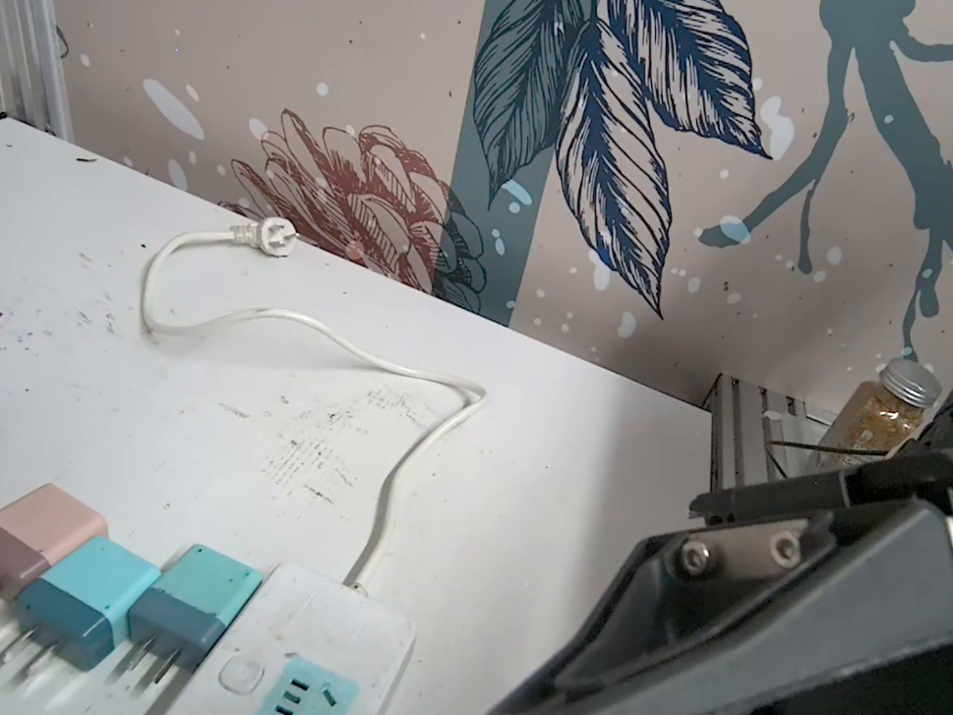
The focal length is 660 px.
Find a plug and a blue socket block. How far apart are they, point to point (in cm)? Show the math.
Plug: at (42, 526), depth ≈ 31.6 cm
Blue socket block: at (75, 604), depth ≈ 29.5 cm
Gap in the image plane ≈ 4.2 cm
Depth gap = 31.6 - 29.5 = 2.1 cm
Total distance = √(gap in the image plane² + depth gap²) = √(4.2² + 2.1²) = 4.7 cm
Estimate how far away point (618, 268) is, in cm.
62.2
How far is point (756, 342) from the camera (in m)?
0.635
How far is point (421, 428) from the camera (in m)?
0.482
